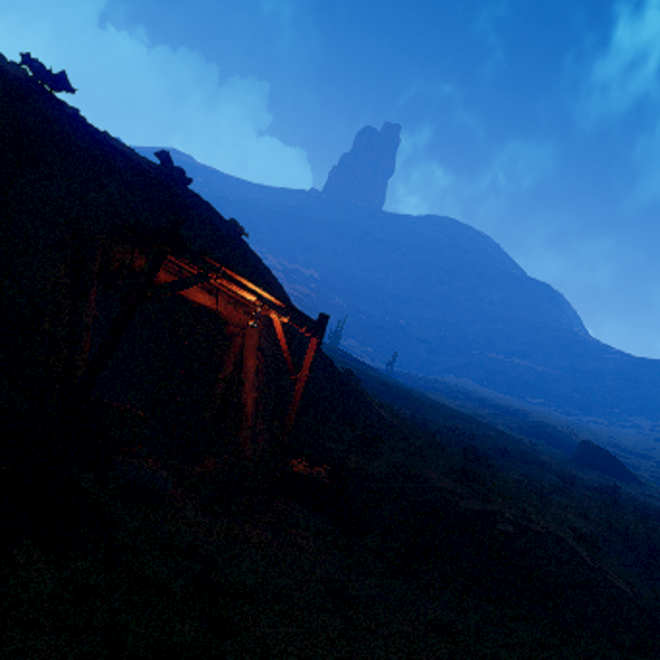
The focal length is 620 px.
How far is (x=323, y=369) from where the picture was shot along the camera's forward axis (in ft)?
66.2

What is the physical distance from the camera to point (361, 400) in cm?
2154

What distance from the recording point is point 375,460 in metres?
16.8

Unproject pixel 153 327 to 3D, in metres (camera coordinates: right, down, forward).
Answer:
(-5.23, -0.01, 19.17)

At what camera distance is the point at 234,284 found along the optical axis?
43.7 feet

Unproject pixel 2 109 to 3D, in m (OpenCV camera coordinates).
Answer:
(-6.57, -4.40, 13.72)

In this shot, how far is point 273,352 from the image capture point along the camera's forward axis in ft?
60.1

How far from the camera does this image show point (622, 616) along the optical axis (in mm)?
13303

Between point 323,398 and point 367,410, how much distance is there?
2.49 metres

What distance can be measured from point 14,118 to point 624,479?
54.8 metres

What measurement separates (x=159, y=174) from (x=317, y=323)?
696 centimetres

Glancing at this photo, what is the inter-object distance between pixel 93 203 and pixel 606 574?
1480cm

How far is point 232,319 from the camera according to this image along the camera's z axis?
1639cm

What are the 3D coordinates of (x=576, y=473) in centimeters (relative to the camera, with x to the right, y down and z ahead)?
(1666, 977, 3977)

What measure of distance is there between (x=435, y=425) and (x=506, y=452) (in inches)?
193

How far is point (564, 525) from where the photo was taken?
18815 mm

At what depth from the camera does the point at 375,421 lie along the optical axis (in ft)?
68.0
